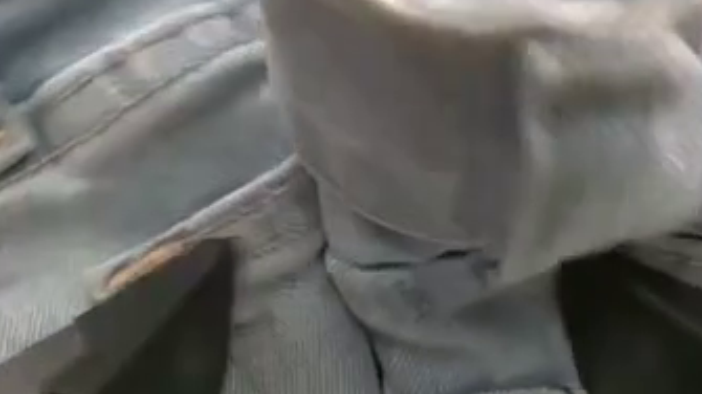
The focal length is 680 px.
Q1. How much extra depth does the point at (334, 170) have over the point at (428, 42)? A rough figure will do.
A1. 21 millimetres

Q2. Distance of the point at (309, 204) from the lens? A rough figure will do.
A2. 110 millimetres

Q3. How far away does the point at (430, 208) sit from the point where this was shot? A rough figure will do.
A3. 96 millimetres

Q4. depth of the point at (612, 145)
A rough figure will do.
A4. 81 millimetres

